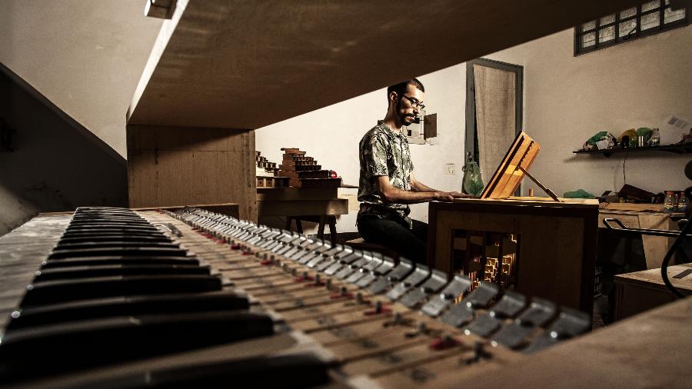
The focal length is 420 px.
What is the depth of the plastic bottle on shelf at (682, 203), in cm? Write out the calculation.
Edges: (683, 192), (683, 212)
Real span ~ 24.1 cm
Span in pixels = 212 - 192 = 20 px
Distance = focal length * real span / span in pixels = 420 * 24.1 / 20 = 506.1 cm
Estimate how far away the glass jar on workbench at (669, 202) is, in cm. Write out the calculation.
Edges: (670, 190), (669, 212)
Real span ~ 26.4 cm
Span in pixels = sqrt((670 - 669)**2 + (212 - 190)**2) = 22 px
Distance = focal length * real span / span in pixels = 420 * 26.4 / 22 = 504.0 cm
